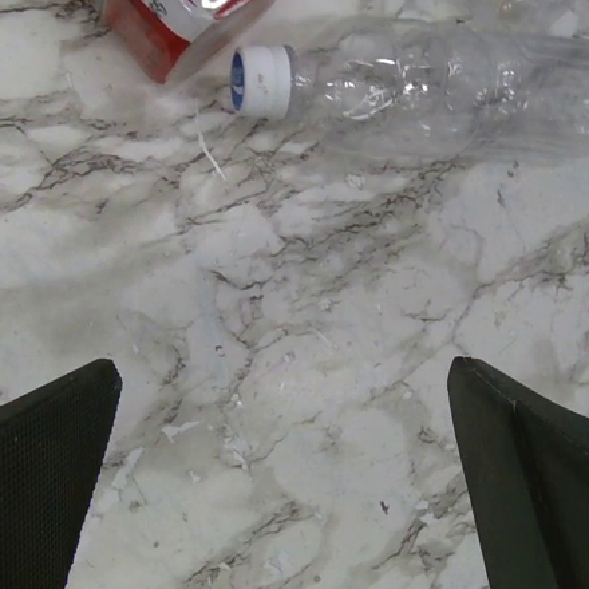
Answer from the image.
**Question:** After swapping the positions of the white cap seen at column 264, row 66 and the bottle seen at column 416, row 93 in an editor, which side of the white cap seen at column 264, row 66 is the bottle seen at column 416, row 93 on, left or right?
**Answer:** Left.

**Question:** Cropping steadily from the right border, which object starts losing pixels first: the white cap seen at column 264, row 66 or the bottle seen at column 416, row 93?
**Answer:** The bottle.

